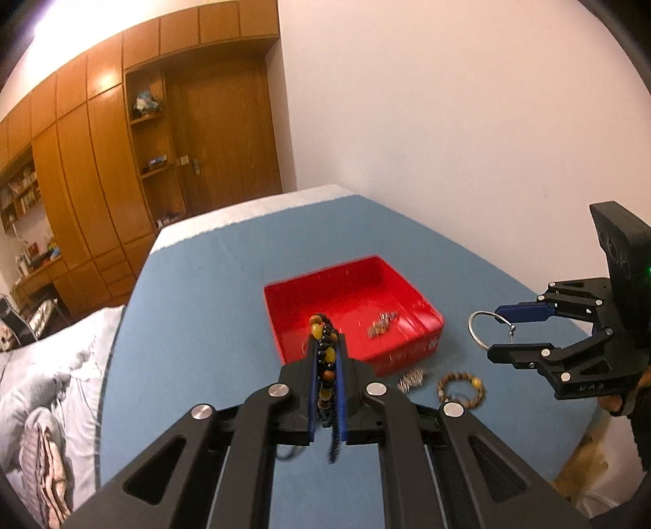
is the surface at <475, 200> further away than 1500 mm from cam
A. Yes
B. No
B
Which of the surface at <212, 184> and the surface at <194, 331> is the camera farther from?
A. the surface at <212, 184>
B. the surface at <194, 331>
A
What's the depth of the surface at <352, 381> in this frame?
A. 294 mm
B. 155 mm
C. 82 mm
D. 559 mm
C
What's nearer the camera in this picture, the surface at <354, 456> or the surface at <440, 257>?
A. the surface at <440, 257>
B. the surface at <354, 456>
B
Checking: how far is the surface at <199, 169> from my camera right now?
A. 6127 mm
B. 3659 mm
C. 2185 mm
D. 10262 mm
C
how far apart the surface at <354, 456> and the surface at <440, 257>
A. 542 mm
B. 384 mm
C. 272 mm
A
